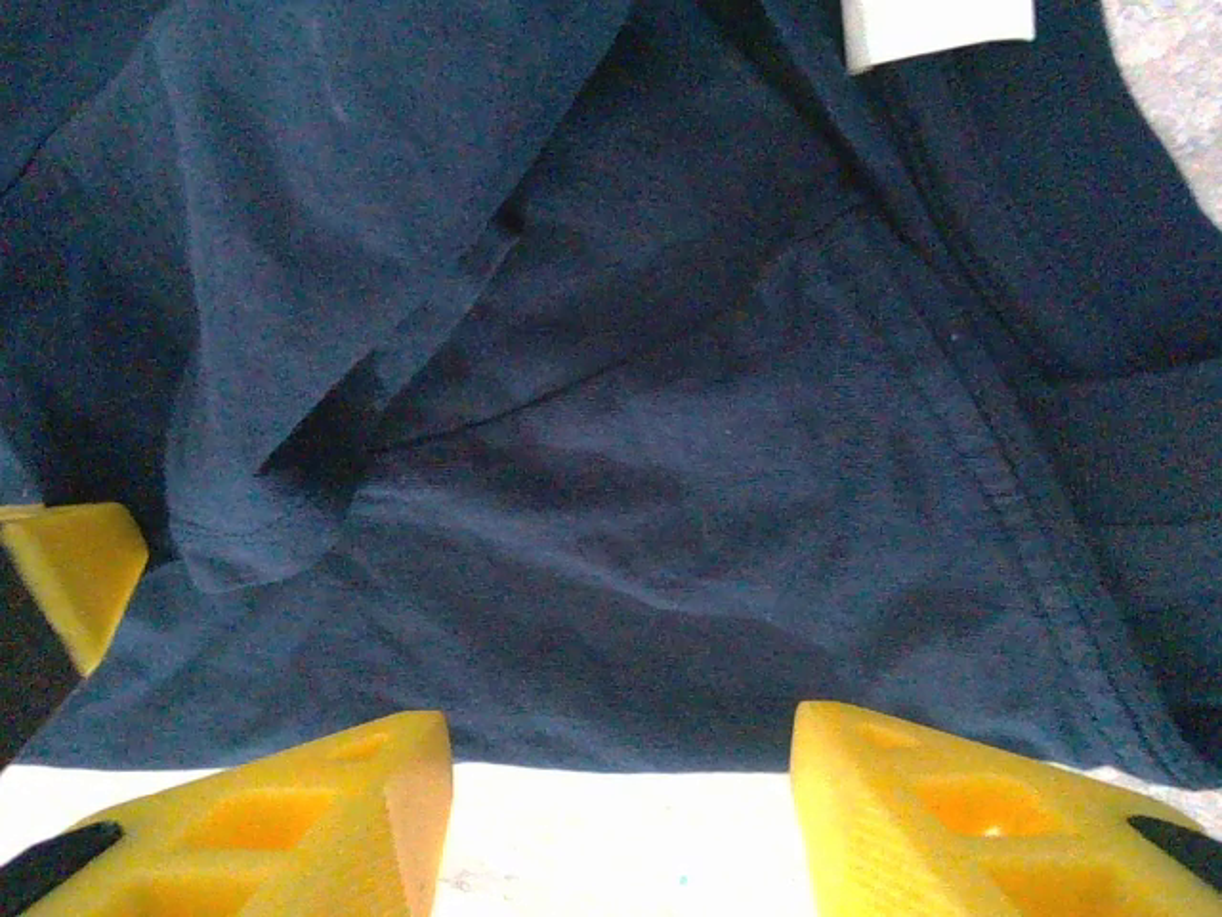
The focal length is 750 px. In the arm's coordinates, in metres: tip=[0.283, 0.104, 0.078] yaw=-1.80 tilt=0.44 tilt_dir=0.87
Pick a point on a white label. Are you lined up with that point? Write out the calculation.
White label: pixel (884, 29)
Going straight down, the gripper lands at: (736, 568)
Error right in the picture ≈ 0.023 m
Error up in the picture ≈ 0.091 m
Picture right, in the arm's axes = (cos(yaw), sin(yaw)) = (cos(-1.80), sin(-1.80)) = (-0.227, -0.974)
Picture up, in the arm's axes = (-sin(yaw), cos(yaw)) = (0.974, -0.227)
Move = error right × picture right + error up × picture up = 0.023 × (-0.227, -0.974) + 0.091 × (0.974, -0.227) = (0.083, -0.043) m
New position = tip + move = (0.283, 0.104) + (0.083, -0.043) = (0.366, 0.061) m
Length of the move = √(0.083² + (-0.043)²) = 0.093 m
Lined up (within 0.02 m)? 0.093 ≥ 0.02, so no
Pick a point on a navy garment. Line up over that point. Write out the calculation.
Navy garment: pixel (600, 381)
Going straight down, the gripper lands at: (736, 568)
Error right in the picture ≈ -0.027 m
Error up in the picture ≈ 0.036 m
Picture right, in the arm's axes = (cos(yaw), sin(yaw)) = (cos(-1.80), sin(-1.80)) = (-0.227, -0.974)
Picture up, in the arm's axes = (-sin(yaw), cos(yaw)) = (0.974, -0.227)
Move = error right × picture right + error up × picture up = -0.027 × (-0.227, -0.974) + 0.036 × (0.974, -0.227) = (0.041, 0.018) m
New position = tip + move = (0.283, 0.104) + (0.041, 0.018) = (0.324, 0.122) m
Length of the move = √(0.041² + 0.018²) = 0.045 m
Lined up already (within 0.02 m)? 0.045 ≥ 0.02, so no
